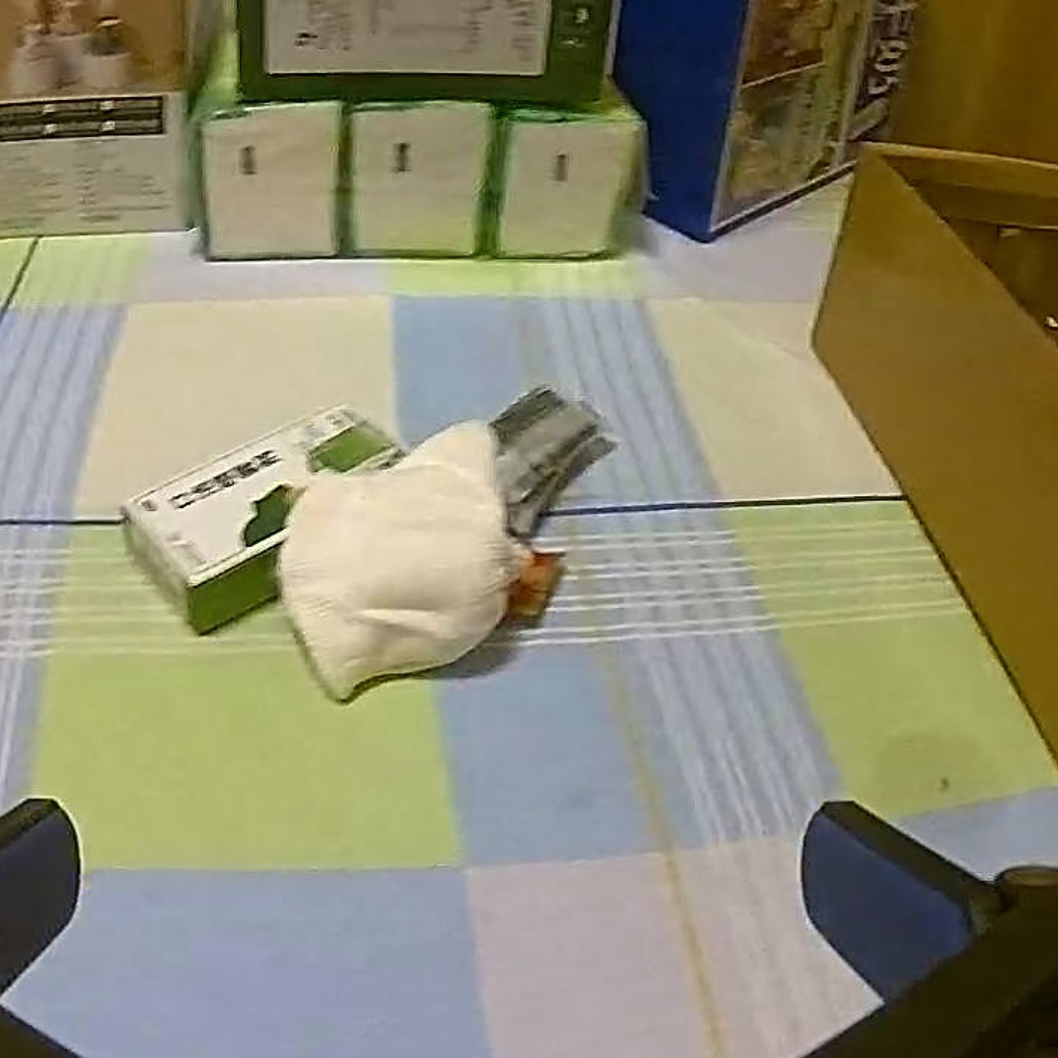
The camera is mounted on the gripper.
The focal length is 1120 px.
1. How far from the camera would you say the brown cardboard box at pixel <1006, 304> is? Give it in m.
Estimated at 0.411 m.
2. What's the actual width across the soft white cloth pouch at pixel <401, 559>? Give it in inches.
The soft white cloth pouch at pixel <401, 559>: about 3.3 in.
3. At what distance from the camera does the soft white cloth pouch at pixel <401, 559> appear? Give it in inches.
That's 15.8 in.
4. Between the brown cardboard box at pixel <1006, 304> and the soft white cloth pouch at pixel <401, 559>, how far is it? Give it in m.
0.268 m
